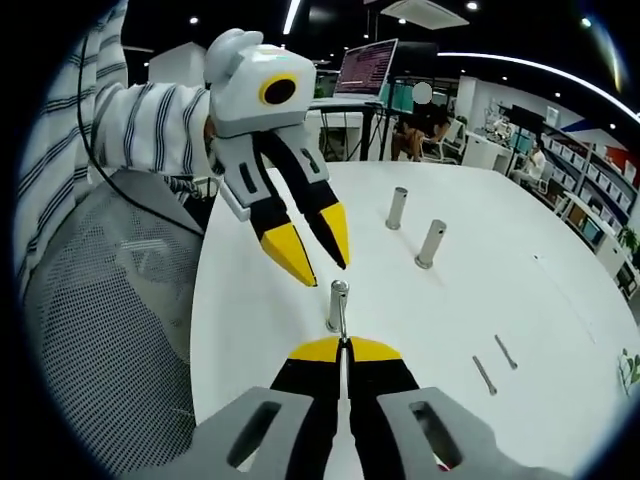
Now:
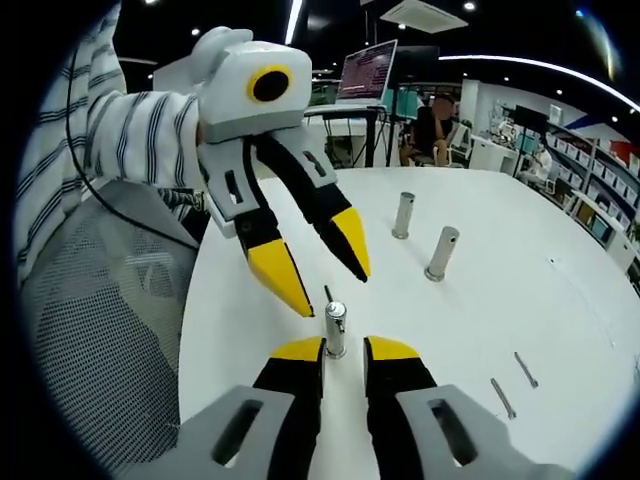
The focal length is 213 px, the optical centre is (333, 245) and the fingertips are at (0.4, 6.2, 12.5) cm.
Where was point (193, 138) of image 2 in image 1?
[201, 129]
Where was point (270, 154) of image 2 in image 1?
[273, 149]
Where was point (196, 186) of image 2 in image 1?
[202, 174]
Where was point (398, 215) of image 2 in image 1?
[392, 208]
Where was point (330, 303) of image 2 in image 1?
[336, 279]
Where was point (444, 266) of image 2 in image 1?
[432, 255]
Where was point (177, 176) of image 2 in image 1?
[185, 164]
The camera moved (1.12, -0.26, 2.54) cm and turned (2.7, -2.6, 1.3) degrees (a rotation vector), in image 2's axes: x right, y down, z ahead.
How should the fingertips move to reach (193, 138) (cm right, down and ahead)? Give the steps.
Match in image 1: (201, 129)
Lens distortion: too large to triangulate
Depth ≈ 13.9 cm
Right of the camera ≈ -12.2 cm
Down from the camera ≈ -9.3 cm
From the fingertips = (right, down, depth) - fingertips = (-12.2, -9.3, 13.9) - (0.4, 6.2, 12.5) = (-12.6, -15.5, 1.4) cm
Would closing now pinch that exact spot? no
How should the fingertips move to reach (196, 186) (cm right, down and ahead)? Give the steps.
Match in image 1: (202, 174)
Lens distortion: too large to triangulate
Depth ≈ 17.1 cm
Right of the camera ≈ -13.4 cm
Down from the camera ≈ -5.7 cm
From the fingertips = (right, down, depth) - fingertips = (-13.4, -5.7, 17.1) - (0.4, 6.2, 12.5) = (-13.8, -11.9, 4.6) cm
Would closing now pinch that exact spot? no
